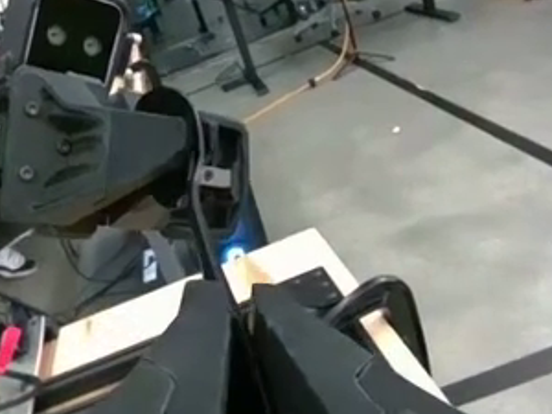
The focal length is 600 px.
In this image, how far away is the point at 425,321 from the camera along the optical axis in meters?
1.744

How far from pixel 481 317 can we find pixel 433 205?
0.652 m

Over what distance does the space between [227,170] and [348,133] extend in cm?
284.1

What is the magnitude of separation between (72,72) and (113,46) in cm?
2.4

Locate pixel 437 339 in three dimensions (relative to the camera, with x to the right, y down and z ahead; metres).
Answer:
(0.424, 0.356, 1.676)

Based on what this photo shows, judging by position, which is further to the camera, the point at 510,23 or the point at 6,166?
the point at 510,23

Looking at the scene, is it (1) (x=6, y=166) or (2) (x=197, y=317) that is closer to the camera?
(2) (x=197, y=317)

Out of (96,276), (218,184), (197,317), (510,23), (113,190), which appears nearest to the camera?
(197,317)

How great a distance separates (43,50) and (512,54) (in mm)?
3417

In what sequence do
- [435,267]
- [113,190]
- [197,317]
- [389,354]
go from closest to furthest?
[197,317] → [113,190] → [389,354] → [435,267]

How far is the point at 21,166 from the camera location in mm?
213

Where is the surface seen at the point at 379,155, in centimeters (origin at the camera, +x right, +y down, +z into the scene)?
(45.2, -23.0, 277.3)

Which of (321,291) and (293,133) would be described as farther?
(293,133)

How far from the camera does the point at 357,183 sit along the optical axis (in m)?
2.597

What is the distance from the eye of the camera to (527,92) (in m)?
2.870

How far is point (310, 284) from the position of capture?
1.851ft

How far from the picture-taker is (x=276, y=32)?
4970 millimetres

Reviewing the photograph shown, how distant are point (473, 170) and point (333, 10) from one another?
2.769 metres

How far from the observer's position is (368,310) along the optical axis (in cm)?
51.0

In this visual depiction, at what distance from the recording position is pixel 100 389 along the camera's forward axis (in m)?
0.541

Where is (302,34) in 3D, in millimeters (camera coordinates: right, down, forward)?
(192, -1363, 4808)

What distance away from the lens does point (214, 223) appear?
0.302m

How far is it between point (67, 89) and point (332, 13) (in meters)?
4.795
